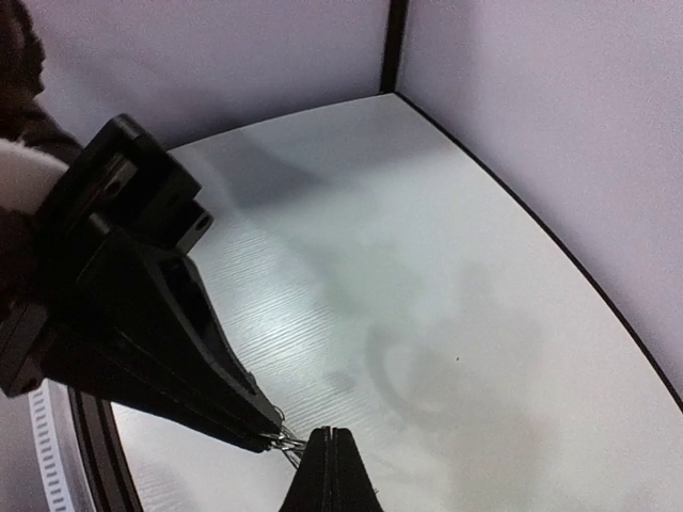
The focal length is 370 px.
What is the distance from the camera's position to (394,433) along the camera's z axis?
1.198 ft

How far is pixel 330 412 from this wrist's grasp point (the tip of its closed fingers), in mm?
309

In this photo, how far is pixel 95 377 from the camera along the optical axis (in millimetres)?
88

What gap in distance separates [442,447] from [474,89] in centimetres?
61.1

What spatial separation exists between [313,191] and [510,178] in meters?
0.371

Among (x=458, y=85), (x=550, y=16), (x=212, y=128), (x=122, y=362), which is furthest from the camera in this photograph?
(x=212, y=128)

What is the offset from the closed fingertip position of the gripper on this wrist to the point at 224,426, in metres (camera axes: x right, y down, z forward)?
(-0.033, 0.000, 0.007)

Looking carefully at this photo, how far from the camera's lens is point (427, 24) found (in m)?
0.644

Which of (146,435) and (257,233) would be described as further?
(257,233)

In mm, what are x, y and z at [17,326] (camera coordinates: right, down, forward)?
(-89, 20, 76)

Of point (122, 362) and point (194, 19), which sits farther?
point (194, 19)

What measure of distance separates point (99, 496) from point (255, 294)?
325 millimetres

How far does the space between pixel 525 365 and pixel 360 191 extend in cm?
36.4

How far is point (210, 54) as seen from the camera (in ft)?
1.938

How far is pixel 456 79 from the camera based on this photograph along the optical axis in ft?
2.123

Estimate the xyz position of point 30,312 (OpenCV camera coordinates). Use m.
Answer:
(-0.084, 0.015, 0.077)

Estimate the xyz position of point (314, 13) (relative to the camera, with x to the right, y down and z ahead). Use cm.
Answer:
(-3.6, -49.2, 62.6)

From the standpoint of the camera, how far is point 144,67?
540mm

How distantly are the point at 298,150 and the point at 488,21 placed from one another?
16.70 inches

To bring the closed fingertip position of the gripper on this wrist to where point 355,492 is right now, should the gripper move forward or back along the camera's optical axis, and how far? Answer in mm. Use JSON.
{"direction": "back", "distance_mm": 30}

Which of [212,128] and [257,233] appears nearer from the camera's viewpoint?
[257,233]

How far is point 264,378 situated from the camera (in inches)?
15.72

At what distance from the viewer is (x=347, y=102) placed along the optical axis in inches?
29.97

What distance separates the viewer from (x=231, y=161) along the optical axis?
623 mm

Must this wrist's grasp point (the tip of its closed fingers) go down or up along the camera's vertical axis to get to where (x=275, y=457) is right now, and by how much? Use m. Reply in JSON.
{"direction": "down", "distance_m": 0.160}

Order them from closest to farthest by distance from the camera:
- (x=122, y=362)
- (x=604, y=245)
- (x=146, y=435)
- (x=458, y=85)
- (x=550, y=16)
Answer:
(x=122, y=362), (x=146, y=435), (x=550, y=16), (x=604, y=245), (x=458, y=85)

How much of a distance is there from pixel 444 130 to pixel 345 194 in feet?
1.061
